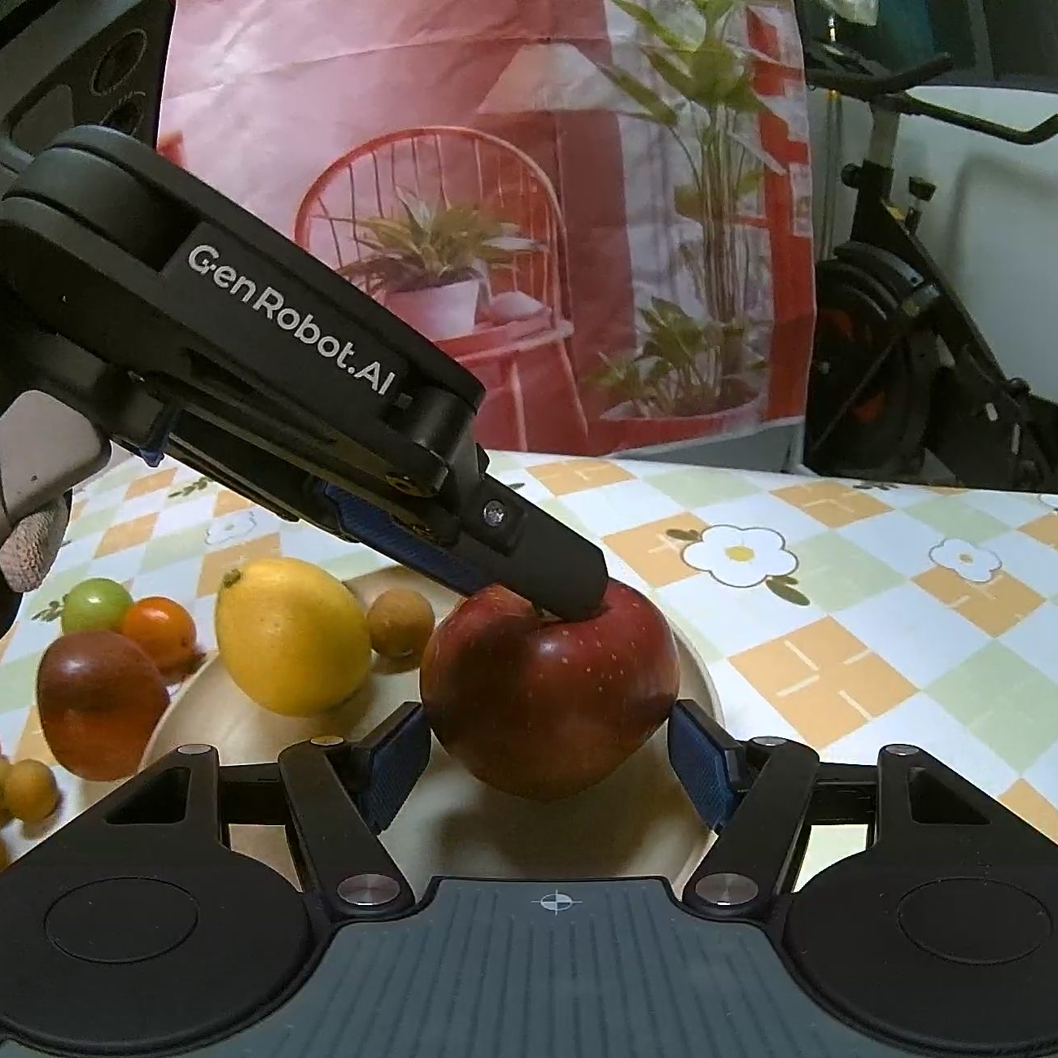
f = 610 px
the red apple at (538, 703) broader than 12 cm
no

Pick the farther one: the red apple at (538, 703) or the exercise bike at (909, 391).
the exercise bike

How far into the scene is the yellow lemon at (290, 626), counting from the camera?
18.9 cm

